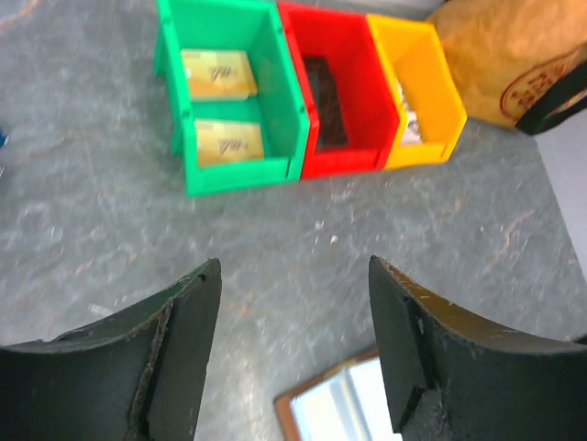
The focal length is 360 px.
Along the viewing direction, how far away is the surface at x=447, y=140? 49.2 cm
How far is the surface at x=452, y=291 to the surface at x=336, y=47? 35.8 cm
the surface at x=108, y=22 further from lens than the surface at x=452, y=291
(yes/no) no
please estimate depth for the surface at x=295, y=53 36.6 cm
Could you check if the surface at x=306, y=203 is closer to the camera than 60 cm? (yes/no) yes
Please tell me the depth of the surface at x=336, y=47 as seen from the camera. 45.6 cm
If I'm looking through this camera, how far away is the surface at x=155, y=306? 9.4 cm
